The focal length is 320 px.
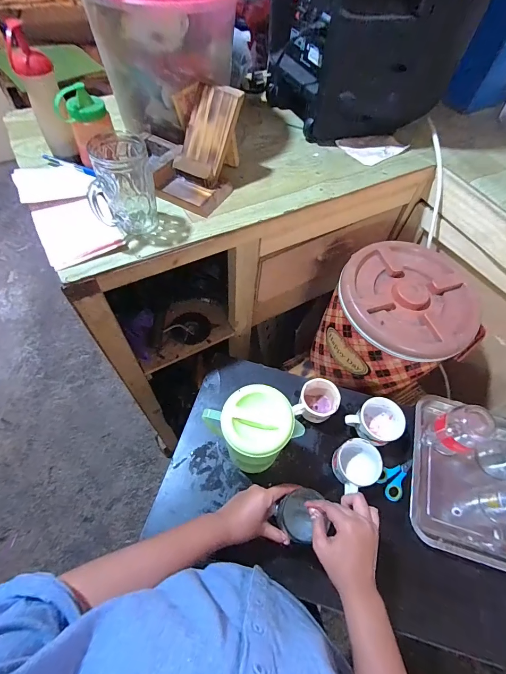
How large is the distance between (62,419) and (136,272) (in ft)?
3.905

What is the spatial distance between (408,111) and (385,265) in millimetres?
344

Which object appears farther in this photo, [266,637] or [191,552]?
[191,552]

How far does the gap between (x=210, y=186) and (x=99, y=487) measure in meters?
1.220

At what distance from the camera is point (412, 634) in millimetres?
544

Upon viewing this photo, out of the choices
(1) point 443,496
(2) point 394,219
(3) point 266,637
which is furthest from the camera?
(2) point 394,219

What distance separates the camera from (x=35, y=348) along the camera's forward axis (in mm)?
1561

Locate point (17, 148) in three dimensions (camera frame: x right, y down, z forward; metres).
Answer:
(-0.456, -0.365, 0.642)

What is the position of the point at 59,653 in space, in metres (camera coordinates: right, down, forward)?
(-0.126, 0.206, 0.213)

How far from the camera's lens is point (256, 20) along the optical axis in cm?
93.3

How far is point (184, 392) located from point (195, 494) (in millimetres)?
413

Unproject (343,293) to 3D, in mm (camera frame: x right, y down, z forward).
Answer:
(177, -83, 628)

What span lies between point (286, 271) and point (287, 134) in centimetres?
31.0

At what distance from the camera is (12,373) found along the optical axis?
1.470 metres

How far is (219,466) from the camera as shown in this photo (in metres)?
0.643

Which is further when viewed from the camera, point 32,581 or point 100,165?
point 100,165

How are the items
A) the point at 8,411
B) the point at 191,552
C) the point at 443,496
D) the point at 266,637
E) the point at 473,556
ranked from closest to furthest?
1. the point at 266,637
2. the point at 191,552
3. the point at 473,556
4. the point at 443,496
5. the point at 8,411

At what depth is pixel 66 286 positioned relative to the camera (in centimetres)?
47.3

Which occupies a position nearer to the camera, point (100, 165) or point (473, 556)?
point (100, 165)

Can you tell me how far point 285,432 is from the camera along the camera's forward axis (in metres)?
0.482

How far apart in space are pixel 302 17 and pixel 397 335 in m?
0.642

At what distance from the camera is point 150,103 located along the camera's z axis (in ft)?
1.946

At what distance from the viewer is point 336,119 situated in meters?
0.682
